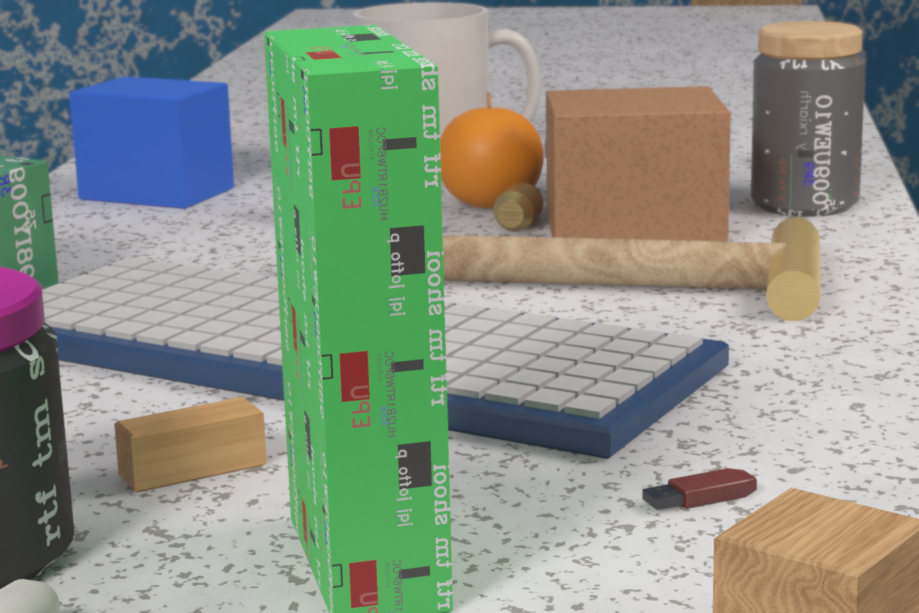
In the actual world, the plug at (518, 207) is how far from the block at (152, 141)? (Unit: meters) Format: JSON -> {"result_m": 0.252}
What is the distance between the jar at (808, 118) and the box at (638, 164), measured point to point? (Unit: meters) Format: JSON -> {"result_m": 0.124}
So how far away from us is the box at (638, 164) in this picture? (Unit: meters) Format: JSON -> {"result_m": 1.052}
Report the depth value at the surface at (904, 79). (Unit: meters) Format: JSON -> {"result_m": 3.834}
The jar at (808, 118) closer than the surface at (457, 486)? Format: JSON -> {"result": false}
How much extra distance from the camera does the surface at (242, 176) have compared with the surface at (653, 270)? (Unit: meters) Format: JSON -> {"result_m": 0.302}
Of the block at (152, 141) and the surface at (174, 75), which sits deeper in the scene? Format: JSON -> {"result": "surface at (174, 75)"}
Looking from the camera, how much further away is the surface at (837, 54) than the surface at (227, 557)? (Unit: meters) Format: JSON -> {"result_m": 0.430}
